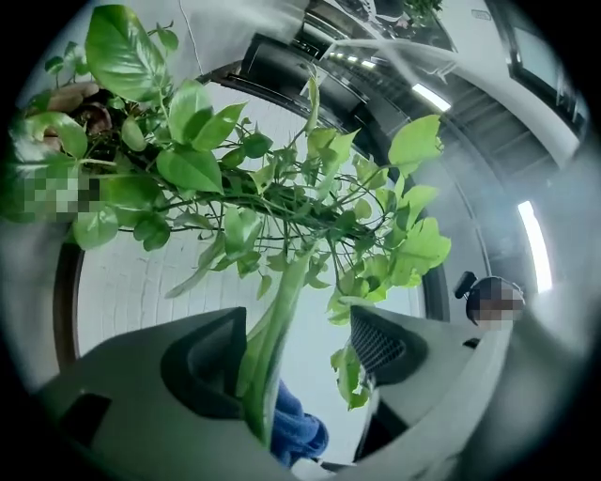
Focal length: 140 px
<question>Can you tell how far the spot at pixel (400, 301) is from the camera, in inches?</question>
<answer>It's 48.3 inches away.</answer>
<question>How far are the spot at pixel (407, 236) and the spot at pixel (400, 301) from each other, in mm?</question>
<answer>That's roughly 1310 millimeters.</answer>
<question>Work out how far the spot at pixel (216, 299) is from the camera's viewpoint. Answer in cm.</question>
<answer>It's 52.9 centimeters away.</answer>
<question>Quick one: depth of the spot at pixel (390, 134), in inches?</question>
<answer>Roughly 84.4 inches from the viewpoint.</answer>
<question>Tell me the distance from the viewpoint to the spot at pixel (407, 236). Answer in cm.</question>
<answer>Estimated at 36.7 centimeters.</answer>
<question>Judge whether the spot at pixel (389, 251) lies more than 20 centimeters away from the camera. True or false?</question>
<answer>True</answer>
